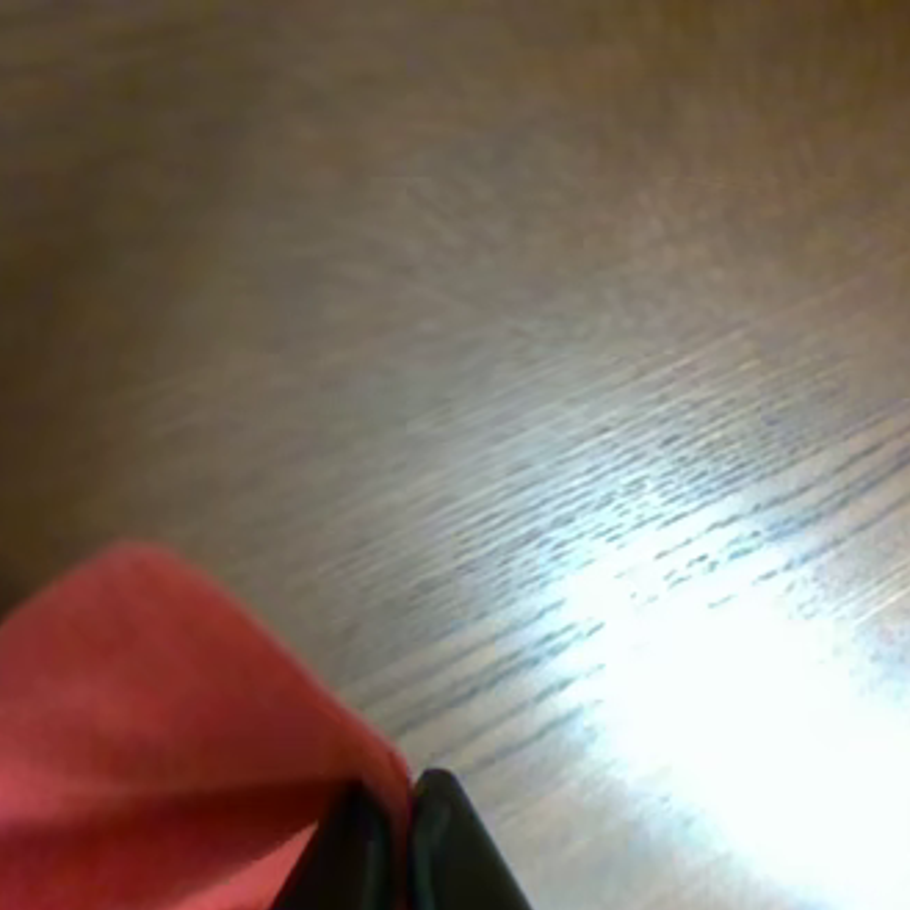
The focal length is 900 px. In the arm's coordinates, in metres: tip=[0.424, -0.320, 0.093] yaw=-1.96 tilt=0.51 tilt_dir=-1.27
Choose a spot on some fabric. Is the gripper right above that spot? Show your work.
Fabric: at (23, 839)
Going straight down, the gripper lands at: (233, 618)
Gap right in the image ≈ -0.039 m
Gap up in the image ≈ -0.031 m
Image right, in the arm's axes = (cos(yaw), sin(yaw)) = (cos(-1.96), sin(-1.96)) = (-0.379, -0.925)
Image up, in the arm's axes = (-sin(yaw), cos(yaw)) = (0.925, -0.379)
Move = gap right × image right + gap up × image up = -0.039 × (-0.379, -0.925) + (-0.031) × (0.925, -0.379) = (-0.014, 0.048) m
Target = tip + move = (0.424, -0.320) + (-0.014, 0.048) = (0.410, -0.272) m
Length of the move = √((-0.014)² + 0.048²) = 0.050 m
Lined up (within 0.02 m)? 0.050 ≥ 0.02, so no
